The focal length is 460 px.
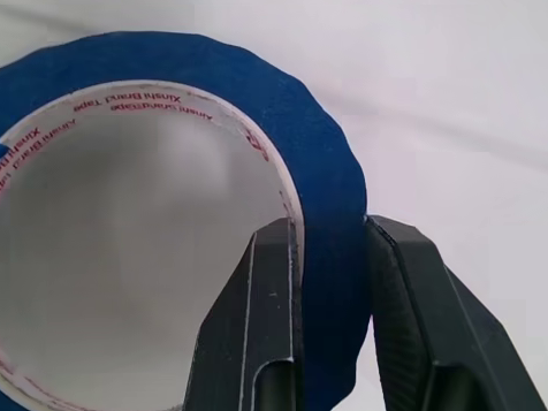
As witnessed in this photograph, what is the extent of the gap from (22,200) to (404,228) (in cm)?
9.2

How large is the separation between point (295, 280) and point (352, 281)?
0.089 feet

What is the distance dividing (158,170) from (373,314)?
70mm

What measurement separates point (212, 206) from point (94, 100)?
1.58 inches

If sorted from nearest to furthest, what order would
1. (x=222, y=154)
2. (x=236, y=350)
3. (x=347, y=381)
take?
(x=236, y=350), (x=347, y=381), (x=222, y=154)

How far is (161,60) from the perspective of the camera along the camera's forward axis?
0.359 feet

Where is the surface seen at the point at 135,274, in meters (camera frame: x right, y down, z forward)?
(-0.036, 0.018, 0.116)

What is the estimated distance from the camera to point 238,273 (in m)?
0.072

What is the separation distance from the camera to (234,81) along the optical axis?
0.360 feet

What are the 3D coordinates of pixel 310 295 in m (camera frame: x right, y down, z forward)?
(0.007, 0.018, 0.092)

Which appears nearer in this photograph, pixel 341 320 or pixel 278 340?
pixel 278 340

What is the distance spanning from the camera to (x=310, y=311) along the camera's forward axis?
91 millimetres

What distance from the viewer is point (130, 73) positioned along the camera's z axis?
0.355ft

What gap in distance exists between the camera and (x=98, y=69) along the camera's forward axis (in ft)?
0.355

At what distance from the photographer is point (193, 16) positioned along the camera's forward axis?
0.160 metres

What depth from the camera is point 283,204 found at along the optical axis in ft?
0.391

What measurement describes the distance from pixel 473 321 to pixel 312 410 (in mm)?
36

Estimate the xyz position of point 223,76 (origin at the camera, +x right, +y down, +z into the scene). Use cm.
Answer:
(-1.2, -3.1, 11.0)

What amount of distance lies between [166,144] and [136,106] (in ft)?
0.044

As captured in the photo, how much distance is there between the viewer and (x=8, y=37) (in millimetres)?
142

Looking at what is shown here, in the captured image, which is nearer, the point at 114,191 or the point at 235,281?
the point at 235,281

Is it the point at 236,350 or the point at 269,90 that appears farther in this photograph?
the point at 269,90

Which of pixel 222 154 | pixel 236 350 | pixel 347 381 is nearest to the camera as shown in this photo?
pixel 236 350
